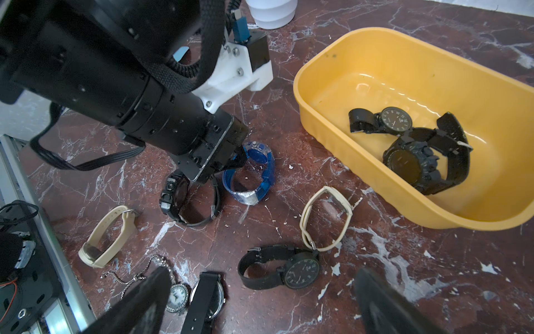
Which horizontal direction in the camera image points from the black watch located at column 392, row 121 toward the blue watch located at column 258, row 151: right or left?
left
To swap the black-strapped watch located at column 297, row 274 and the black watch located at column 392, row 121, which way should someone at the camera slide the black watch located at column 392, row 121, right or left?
left
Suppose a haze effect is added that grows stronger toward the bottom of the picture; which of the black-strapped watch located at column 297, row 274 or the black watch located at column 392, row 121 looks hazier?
the black-strapped watch
